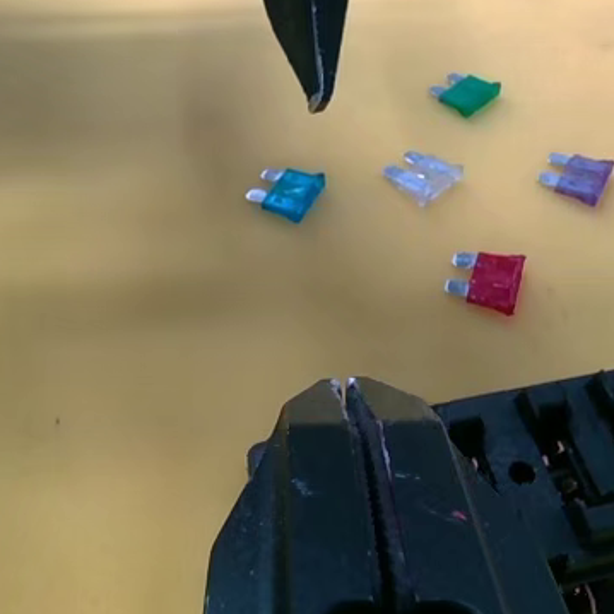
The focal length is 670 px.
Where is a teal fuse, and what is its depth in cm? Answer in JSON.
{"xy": [295, 188], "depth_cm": 19.4}
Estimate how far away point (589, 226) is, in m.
0.197
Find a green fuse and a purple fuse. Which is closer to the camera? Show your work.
Green fuse: at (466, 94), depth ~ 22.4 cm
Purple fuse: at (584, 177), depth ~ 20.2 cm
Comparison: 20.2 < 22.4
Closer: purple fuse
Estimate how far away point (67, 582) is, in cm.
13.3
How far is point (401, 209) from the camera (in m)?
0.200
